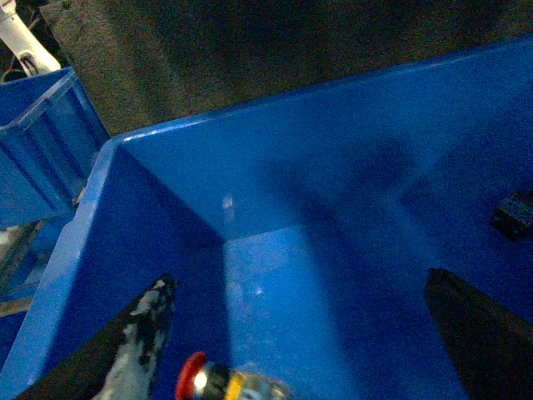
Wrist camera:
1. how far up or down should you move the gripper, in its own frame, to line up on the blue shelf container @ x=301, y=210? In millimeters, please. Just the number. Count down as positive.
136
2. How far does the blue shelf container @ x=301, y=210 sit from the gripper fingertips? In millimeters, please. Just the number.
300
